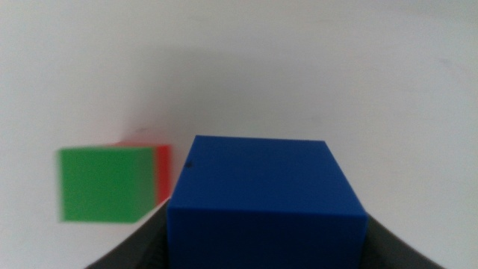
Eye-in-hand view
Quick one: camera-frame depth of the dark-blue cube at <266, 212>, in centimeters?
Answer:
8.9 centimeters
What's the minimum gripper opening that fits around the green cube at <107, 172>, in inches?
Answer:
2.4 inches
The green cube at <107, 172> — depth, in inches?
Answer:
8.3 inches
